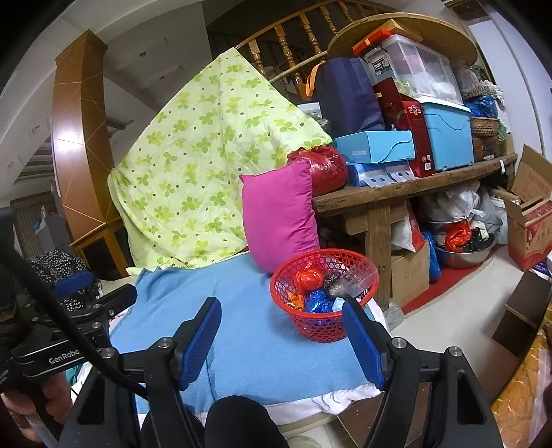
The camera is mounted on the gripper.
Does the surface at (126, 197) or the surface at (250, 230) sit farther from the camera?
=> the surface at (126, 197)
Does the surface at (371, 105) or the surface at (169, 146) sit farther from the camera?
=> the surface at (169, 146)
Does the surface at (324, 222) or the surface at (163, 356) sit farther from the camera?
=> the surface at (324, 222)
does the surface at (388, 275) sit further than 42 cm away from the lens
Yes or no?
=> yes
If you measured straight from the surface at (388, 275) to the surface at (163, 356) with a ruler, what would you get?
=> 85.1 cm
